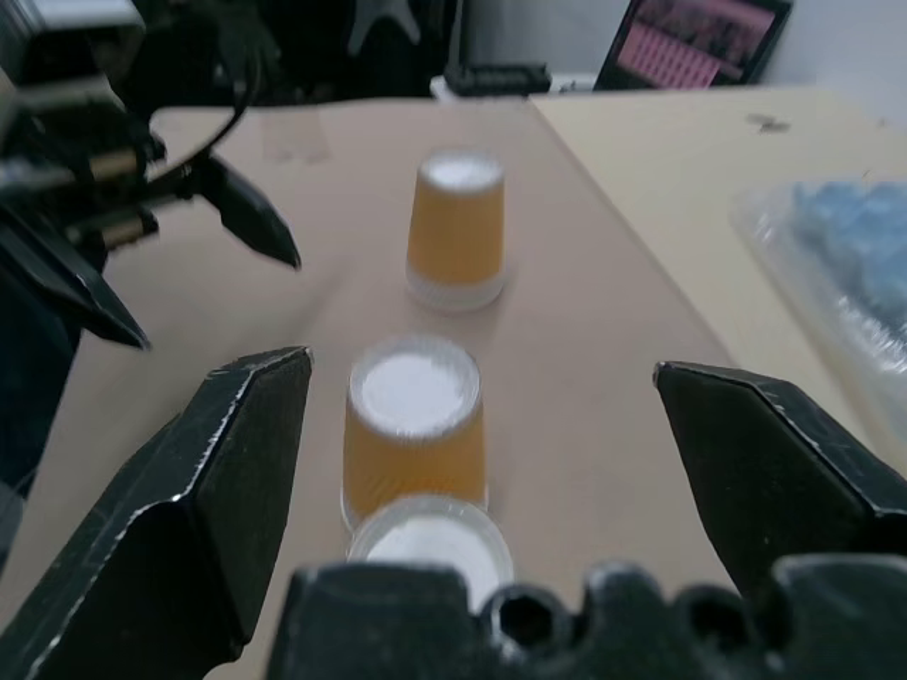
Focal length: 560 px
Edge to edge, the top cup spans 5.8 centimeters.
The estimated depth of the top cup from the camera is 34.5 centimeters.
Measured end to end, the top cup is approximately 10.0 centimeters.
